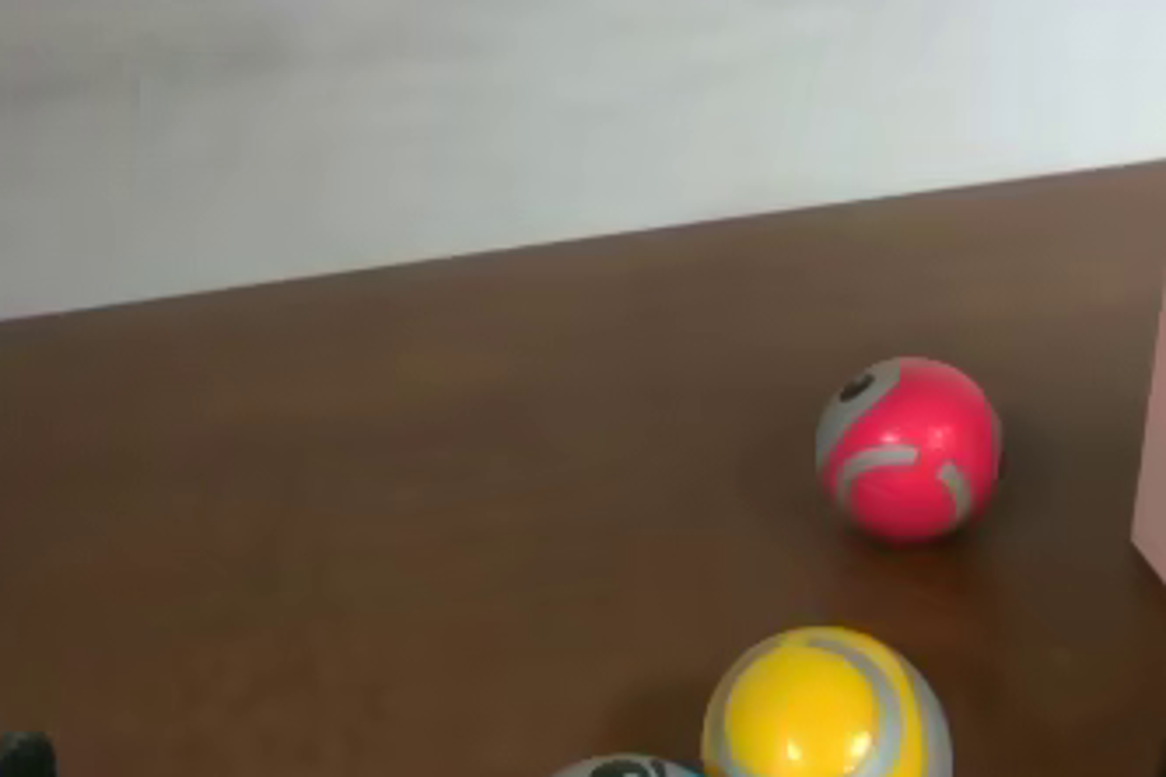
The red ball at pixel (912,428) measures 5.5 cm across.
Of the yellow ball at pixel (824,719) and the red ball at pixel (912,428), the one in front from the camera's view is the yellow ball.
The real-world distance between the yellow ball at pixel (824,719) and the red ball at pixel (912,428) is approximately 12.4 cm.
